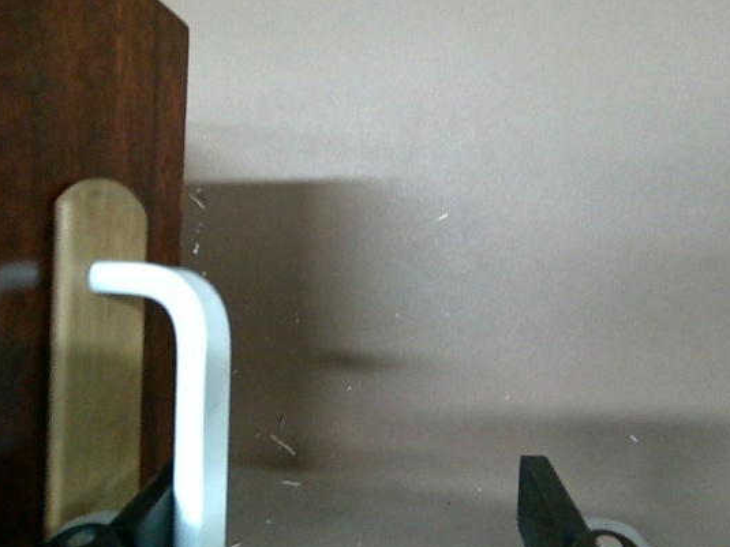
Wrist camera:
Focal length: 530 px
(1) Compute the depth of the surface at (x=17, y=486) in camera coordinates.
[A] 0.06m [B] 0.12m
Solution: B
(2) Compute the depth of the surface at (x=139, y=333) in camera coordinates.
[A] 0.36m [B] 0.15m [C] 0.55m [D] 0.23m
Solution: B
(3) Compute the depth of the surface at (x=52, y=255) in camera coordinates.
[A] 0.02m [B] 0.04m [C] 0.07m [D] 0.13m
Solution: D
